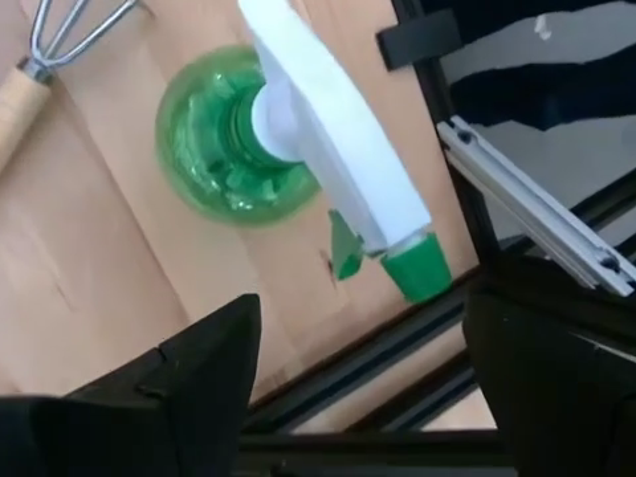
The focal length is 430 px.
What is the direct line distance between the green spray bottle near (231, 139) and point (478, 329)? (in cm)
12.1 cm
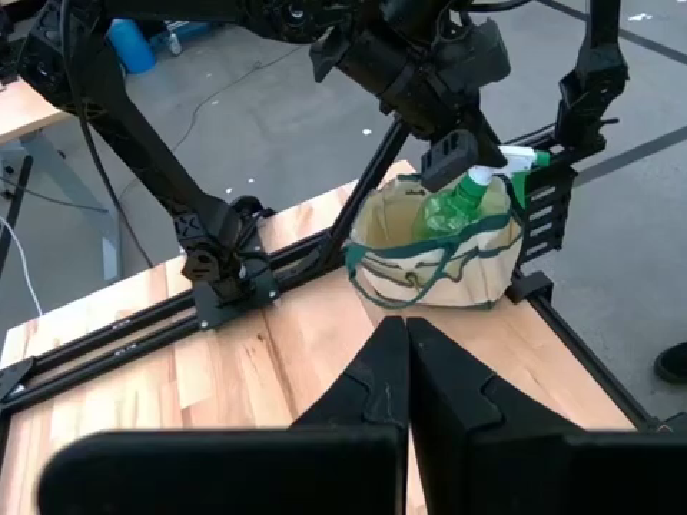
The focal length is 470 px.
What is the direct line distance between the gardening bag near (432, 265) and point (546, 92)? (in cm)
230.4 cm
